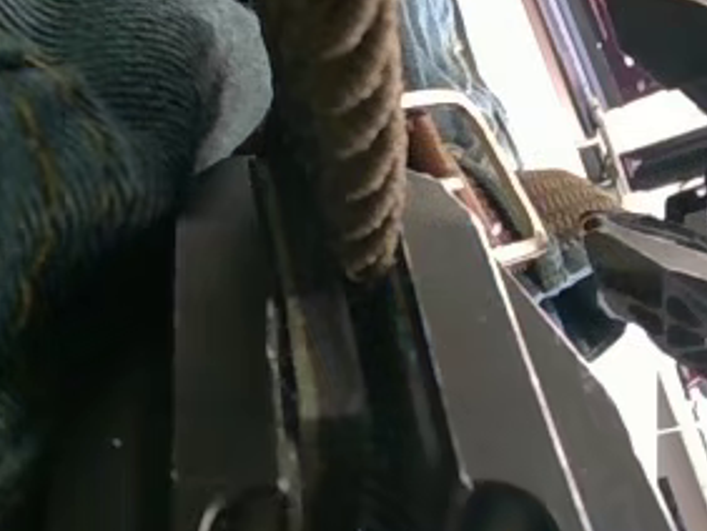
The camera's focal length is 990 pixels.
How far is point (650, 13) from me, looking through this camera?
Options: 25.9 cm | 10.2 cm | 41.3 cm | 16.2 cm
25.9 cm
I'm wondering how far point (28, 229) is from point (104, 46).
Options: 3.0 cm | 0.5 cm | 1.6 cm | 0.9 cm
3.0 cm
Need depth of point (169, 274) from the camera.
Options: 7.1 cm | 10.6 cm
7.1 cm
